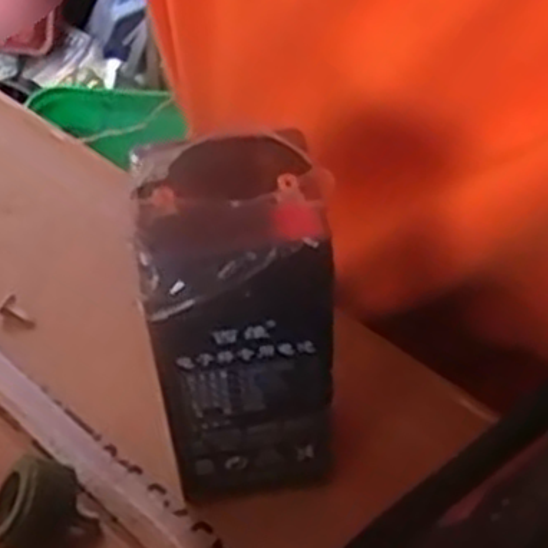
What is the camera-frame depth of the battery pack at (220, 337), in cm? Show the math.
Opposite edges: (218, 136), (264, 490)
True size across the line of sight ≈ 10.0 cm
Size in pixels = √((264 − 218)² + (490 − 136)²) = 357 px
Focal length ≈ 1020 px
Distance from the camera = focal length × true size ÷ size in pixels = 1020 × 10.0 ÷ 357 = 28.6 cm
